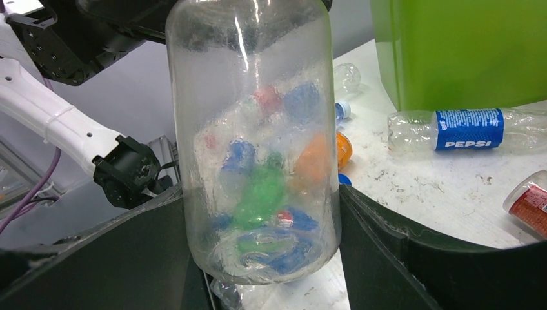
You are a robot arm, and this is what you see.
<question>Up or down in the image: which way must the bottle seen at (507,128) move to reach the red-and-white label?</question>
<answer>down</answer>
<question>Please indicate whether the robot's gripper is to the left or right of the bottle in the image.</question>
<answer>left</answer>
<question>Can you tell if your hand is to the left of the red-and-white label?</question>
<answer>yep</answer>
